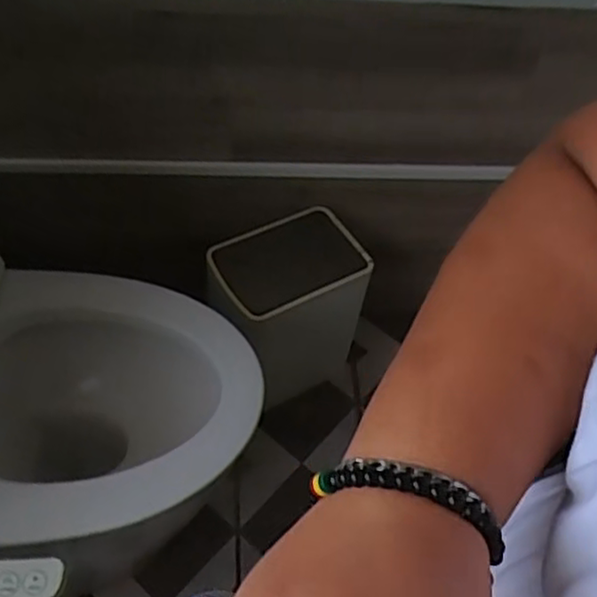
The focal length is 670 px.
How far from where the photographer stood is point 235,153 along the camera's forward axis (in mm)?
1034

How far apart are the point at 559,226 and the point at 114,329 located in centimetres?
71.4

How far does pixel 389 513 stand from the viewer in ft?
0.67

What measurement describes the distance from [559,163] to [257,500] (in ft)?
3.34

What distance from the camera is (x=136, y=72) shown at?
91.8cm

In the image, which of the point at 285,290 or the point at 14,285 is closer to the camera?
the point at 14,285

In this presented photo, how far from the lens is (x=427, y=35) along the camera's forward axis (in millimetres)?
909

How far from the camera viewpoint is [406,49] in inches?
36.16

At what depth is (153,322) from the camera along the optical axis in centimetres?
86.9

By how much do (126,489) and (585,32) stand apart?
2.862 ft

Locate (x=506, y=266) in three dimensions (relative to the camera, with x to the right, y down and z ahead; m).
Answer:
(0.079, -0.012, 0.256)

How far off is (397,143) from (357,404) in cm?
49.8

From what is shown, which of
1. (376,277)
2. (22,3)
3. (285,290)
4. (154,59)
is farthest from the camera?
(376,277)

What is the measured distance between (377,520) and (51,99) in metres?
0.89

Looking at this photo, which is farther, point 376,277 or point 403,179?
point 376,277

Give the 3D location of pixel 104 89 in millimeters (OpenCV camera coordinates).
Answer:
(-272, -293, 934)

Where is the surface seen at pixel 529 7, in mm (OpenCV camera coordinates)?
(308, -387, 897)

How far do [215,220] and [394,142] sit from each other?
1.070 ft

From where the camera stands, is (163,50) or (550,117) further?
(550,117)

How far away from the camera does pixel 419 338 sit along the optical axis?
0.850 feet

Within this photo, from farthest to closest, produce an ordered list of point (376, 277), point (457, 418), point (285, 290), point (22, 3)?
point (376, 277)
point (285, 290)
point (22, 3)
point (457, 418)

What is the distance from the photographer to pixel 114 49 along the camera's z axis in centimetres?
88.8

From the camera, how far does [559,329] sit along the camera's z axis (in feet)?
0.80
